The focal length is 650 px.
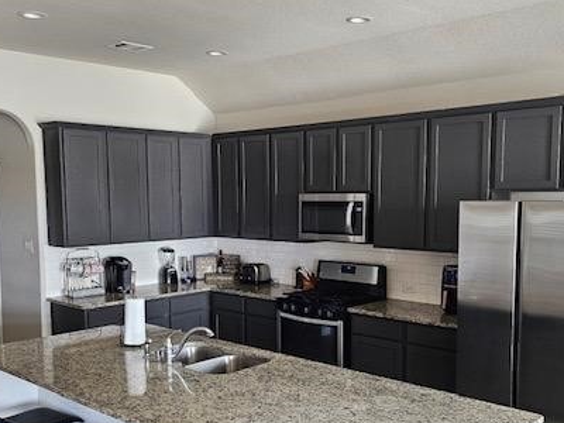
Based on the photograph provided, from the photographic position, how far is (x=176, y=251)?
6453 millimetres

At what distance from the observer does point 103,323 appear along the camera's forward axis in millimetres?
5184

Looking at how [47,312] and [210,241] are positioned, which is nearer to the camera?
[47,312]

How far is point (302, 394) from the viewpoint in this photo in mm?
2741

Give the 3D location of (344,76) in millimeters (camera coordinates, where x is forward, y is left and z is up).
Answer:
(5347, -509, 1082)

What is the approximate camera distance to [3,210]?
6148 mm

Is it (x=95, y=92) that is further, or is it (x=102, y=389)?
(x=95, y=92)

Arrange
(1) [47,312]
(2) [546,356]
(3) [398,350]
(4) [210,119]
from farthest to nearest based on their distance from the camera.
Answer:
(4) [210,119] > (1) [47,312] > (3) [398,350] > (2) [546,356]

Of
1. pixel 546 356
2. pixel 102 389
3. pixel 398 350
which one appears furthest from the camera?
pixel 398 350

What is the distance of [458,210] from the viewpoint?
4.38 meters

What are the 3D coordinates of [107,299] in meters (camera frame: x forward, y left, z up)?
(5.37, 1.44, -0.73)

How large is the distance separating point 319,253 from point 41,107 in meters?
2.67

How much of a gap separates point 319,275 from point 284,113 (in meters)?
1.58

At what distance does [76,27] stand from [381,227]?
2588mm

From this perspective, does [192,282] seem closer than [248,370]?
No

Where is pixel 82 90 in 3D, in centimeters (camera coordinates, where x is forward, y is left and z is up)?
(574, 172, 103)

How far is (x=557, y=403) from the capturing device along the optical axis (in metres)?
3.69

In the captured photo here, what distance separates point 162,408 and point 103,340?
1376 millimetres

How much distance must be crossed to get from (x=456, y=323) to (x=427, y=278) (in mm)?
848

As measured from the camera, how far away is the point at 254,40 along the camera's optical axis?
4757 mm

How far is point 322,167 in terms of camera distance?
17.9 ft

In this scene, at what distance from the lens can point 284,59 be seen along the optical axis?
5.35 metres

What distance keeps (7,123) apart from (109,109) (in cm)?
93
